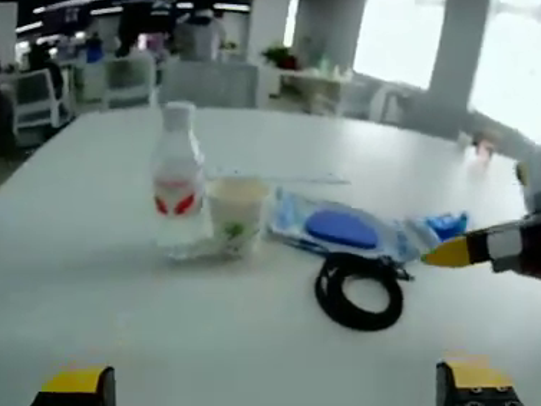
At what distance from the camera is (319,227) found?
419mm

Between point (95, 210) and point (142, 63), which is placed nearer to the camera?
point (95, 210)

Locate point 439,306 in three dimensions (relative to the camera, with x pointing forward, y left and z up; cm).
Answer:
(32.5, -21.5, -12.4)

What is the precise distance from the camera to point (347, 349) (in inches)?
10.30

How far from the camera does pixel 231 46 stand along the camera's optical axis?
201.81 inches

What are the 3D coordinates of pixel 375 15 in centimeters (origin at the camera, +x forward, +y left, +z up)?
(346.0, -142.5, 263.8)

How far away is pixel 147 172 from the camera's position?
1.771 ft

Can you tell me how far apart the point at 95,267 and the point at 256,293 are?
0.631ft

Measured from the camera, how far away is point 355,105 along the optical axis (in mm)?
2889

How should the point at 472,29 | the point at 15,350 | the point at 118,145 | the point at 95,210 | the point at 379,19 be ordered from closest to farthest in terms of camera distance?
the point at 15,350
the point at 95,210
the point at 118,145
the point at 472,29
the point at 379,19

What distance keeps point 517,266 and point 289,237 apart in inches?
10.91

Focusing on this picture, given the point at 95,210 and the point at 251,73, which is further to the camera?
the point at 251,73

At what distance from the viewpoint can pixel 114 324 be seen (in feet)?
0.81

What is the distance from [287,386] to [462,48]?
3.18 metres

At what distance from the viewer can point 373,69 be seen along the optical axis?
11.977 ft

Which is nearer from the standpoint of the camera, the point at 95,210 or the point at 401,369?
the point at 401,369

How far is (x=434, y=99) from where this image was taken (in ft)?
8.80

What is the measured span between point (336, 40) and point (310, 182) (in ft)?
15.68

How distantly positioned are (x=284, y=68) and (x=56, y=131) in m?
2.50

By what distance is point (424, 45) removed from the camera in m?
2.75

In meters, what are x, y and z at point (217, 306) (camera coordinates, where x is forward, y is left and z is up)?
(0.291, 0.054, -0.103)

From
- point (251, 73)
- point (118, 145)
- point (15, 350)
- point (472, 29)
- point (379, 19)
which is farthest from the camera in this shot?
point (379, 19)

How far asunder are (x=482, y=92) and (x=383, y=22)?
6.166 ft
